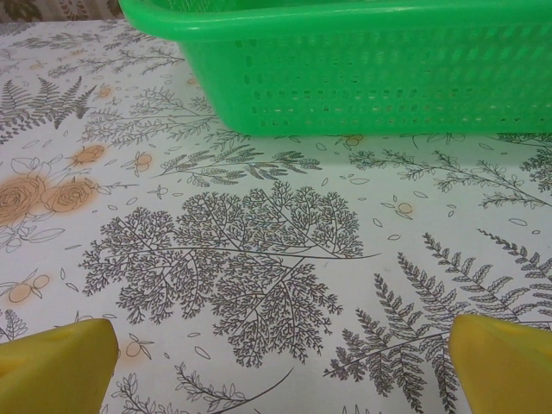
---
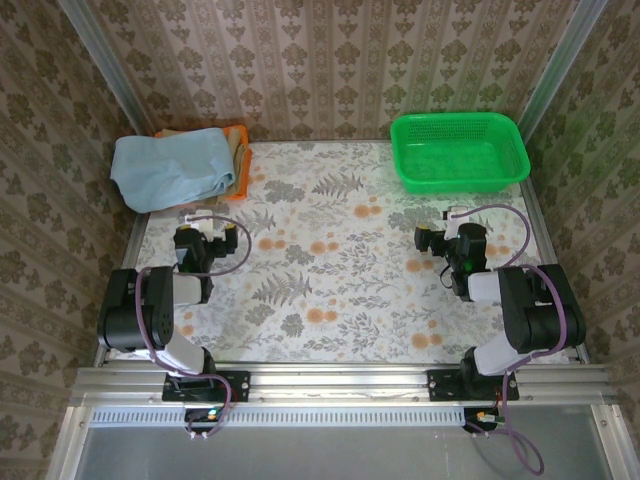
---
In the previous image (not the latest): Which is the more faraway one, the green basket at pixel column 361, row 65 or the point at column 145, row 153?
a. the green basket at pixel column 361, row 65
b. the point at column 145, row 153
b

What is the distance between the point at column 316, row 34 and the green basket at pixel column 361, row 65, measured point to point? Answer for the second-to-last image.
3.5 cm

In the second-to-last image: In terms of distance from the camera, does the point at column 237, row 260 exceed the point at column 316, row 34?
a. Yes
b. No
a

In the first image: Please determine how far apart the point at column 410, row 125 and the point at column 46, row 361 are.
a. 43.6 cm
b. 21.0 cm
b

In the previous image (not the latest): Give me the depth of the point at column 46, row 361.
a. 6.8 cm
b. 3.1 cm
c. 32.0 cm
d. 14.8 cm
a

